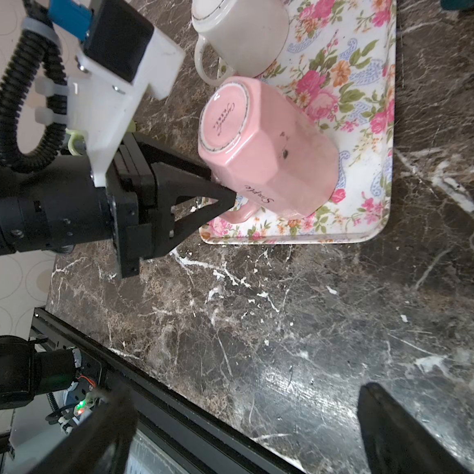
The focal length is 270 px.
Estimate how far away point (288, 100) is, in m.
0.19
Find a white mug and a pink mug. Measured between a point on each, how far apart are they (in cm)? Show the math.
White mug: pixel (244, 27), depth ≈ 28.4 cm
Pink mug: pixel (268, 155), depth ≈ 18.2 cm
Difference in the image plane ≈ 15.6 cm
Depth difference = 28.4 - 18.2 = 10.2 cm
Total distance = √(difference in the image plane² + depth difference²) = √(15.6² + 10.2²) = 18.6 cm
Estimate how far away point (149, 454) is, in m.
0.34
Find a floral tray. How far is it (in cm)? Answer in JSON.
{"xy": [334, 68], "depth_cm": 27.0}
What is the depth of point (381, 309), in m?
0.21
